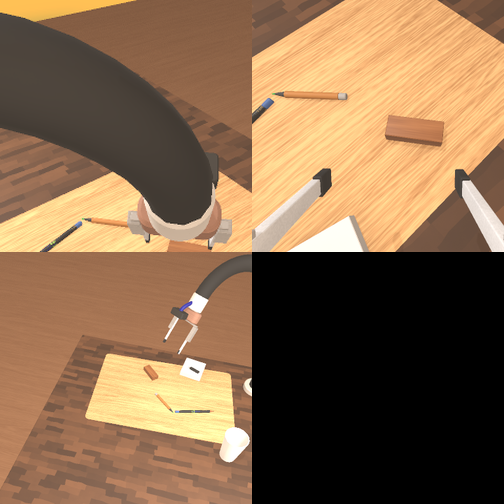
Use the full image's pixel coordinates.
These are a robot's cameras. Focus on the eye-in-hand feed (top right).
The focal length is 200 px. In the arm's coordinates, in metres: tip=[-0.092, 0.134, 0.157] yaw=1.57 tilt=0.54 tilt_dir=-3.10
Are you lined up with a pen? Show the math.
Pen: pixel (313, 95)
Spot straight below the gripper: (402, 192)
Error right in the picture ≈ -0.127 m
Error up in the picture ≈ 0.128 m
Picture right, in the arm's axes = (cos(yaw), sin(yaw)) = (cos(1.57), sin(1.57)) = (0.001, 1.000)
Picture up, in the arm's axes = (-sin(yaw), cos(yaw)) = (-1.000, 0.001)
Move = error right · picture right + error up · picture up = -0.127 · (0.001, 1.000) + 0.128 · (-1.000, 0.001) = (-0.128, -0.127) m
Goal = tip + move = (-0.092, 0.134) + (-0.128, -0.127) = (-0.220, 0.007) m
Distance to move = √((-0.128)² + (-0.127)²) = 0.180 m
Lined up (within 0.02 m)? 0.180 ≥ 0.02, so no
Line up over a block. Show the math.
Block: pixel (414, 130)
Spot straight below the gripper: (402, 192)
Error right in the picture ≈ 0.015 m
Error up in the picture ≈ 0.071 m
Picture right, in the arm's axes = (cos(yaw), sin(yaw)) = (cos(1.57), sin(1.57)) = (0.001, 1.000)
Picture up, in the arm's axes = (-sin(yaw), cos(yaw)) = (-1.000, 0.001)
Move = error right · picture right + error up · picture up = 0.015 · (0.001, 1.000) + 0.071 · (-1.000, 0.001) = (-0.071, 0.015) m
Goal = tip + move = (-0.092, 0.134) + (-0.071, 0.015) = (-0.163, 0.149) m
Distance to move = √((-0.071)² + 0.015²) = 0.073 m
Already lined up (within 0.02 m)? 0.073 ≥ 0.02, so no
